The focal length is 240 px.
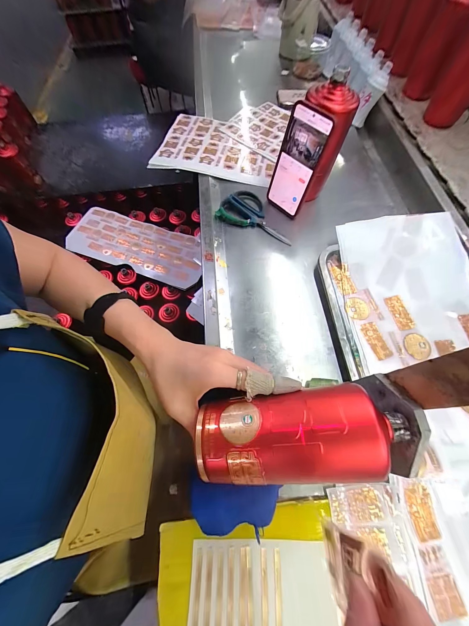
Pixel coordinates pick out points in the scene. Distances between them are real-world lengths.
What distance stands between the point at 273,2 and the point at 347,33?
0.62m

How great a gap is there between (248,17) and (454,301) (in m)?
1.40

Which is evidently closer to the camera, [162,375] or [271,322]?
[162,375]

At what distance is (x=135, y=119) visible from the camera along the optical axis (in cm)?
125.9

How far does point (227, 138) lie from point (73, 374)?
2.087ft

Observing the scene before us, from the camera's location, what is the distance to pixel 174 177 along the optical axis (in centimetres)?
109.8

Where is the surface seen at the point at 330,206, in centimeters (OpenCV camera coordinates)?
(21.0, -23.4, 52.7)

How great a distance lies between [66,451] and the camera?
19.1cm

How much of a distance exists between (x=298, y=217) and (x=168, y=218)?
2.371 feet

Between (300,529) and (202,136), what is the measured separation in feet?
2.54

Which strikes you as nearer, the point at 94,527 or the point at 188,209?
the point at 94,527

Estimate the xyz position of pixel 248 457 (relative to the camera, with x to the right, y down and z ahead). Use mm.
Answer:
(12, 127, 210)

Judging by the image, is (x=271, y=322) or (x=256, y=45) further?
(x=256, y=45)

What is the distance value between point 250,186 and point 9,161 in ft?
3.73

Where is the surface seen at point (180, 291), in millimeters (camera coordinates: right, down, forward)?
(-203, -82, 908)

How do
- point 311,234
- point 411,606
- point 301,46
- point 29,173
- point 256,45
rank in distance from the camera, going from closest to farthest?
point 411,606, point 311,234, point 301,46, point 256,45, point 29,173

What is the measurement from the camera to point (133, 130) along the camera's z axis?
4.128 feet

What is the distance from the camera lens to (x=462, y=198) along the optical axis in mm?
488

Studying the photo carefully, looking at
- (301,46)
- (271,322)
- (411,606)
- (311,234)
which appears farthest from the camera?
(301,46)

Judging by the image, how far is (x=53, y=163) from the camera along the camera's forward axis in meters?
1.20

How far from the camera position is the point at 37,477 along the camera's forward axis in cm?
17.1

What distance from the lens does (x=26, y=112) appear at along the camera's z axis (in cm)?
125.6

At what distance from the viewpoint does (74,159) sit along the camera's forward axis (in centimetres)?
117.9
